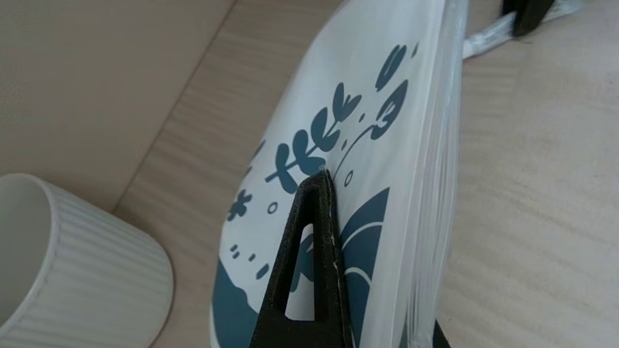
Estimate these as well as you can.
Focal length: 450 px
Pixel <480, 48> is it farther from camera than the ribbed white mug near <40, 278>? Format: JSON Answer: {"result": true}
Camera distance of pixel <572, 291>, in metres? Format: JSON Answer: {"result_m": 0.201}
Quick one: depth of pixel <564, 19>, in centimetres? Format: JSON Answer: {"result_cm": 26.3}
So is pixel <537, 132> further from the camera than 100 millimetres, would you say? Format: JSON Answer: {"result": true}
